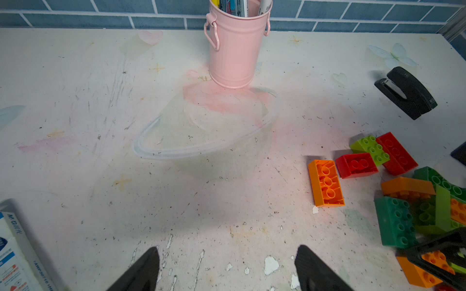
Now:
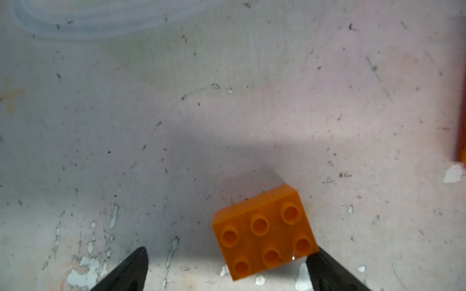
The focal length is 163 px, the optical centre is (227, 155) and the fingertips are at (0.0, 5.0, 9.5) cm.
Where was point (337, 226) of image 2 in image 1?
[277, 236]
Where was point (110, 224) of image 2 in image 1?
[166, 246]
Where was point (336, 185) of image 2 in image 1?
[274, 217]
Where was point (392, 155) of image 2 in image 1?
[292, 203]
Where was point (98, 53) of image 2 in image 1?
[170, 164]
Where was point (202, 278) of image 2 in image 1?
[217, 274]
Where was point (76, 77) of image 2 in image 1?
[158, 173]
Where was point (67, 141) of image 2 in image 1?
[149, 202]
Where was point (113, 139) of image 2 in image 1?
[173, 200]
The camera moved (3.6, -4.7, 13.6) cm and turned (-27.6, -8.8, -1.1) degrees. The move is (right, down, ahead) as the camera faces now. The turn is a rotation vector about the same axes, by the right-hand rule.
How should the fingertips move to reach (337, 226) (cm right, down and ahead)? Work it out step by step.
In image 1: (277, 236)
Lens distortion: small
Corrected for the turn = (277, 236) rotated by (27.6, 8.8, 1.1) degrees = (298, 155)
Parallax in y = 155 − 226 = -71 px
Pixels from centre = 155 − 155 = 0 px
Depth = (focal length × move down − pixels from centre × move ahead) / parallax = (163 × (-4.7) − 0 × 13.6) / (-71) = (-766.1 − 0) / (-71) = -766.1 / (-71) = 10.8 cm
Right of the camera ≈ 7.3 cm
Down from the camera ≈ 4.4 cm
From the fingertips = (right, down, depth) − fingertips = (7.3, 4.4, 10.8) − (0.0, 5.0, 9.5) = (7.3, -0.6, 1.3) cm
If I closed now, would that point be between the fingertips? no
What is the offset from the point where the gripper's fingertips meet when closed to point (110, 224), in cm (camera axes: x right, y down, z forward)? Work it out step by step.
In image 1: (166, 246)
Lens distortion: small
Corrected for the turn = (166, 246) rotated by (27.6, 8.8, 1.1) degrees = (198, 157)
Parallax in x = 198 − 110 = 88 px
Pixels from centre = 198 − 227 = -29 px
Depth = (focal length × move right − pixels from centre × move ahead) / parallax = (163 × 3.6 − (-29) × 13.6) / 88 = (586.8 − (-394.4)) / 88 = 981.2 / 88 = 11.2 cm
Right of the camera ≈ -8.1 cm
Down from the camera ≈ 4.4 cm
From the fingertips = (right, down, depth) − fingertips = (-8.1, 4.4, 11.2) − (0.0, 5.0, 9.5) = (-8.1, -0.6, 1.7) cm
If I closed now, would that point be between the fingertips? no
